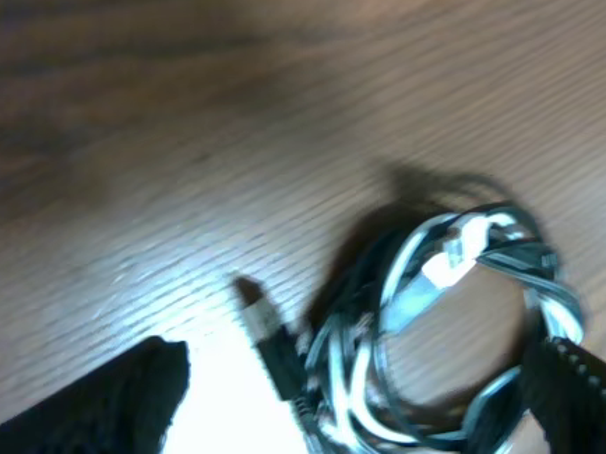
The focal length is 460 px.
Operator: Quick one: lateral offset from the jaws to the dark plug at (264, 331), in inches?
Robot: Left by 1.3 in
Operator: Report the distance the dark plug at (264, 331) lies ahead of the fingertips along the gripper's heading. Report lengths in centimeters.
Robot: 5.2 cm
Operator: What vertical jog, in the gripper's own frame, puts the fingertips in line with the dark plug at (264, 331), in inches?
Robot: Down by 1.5 in
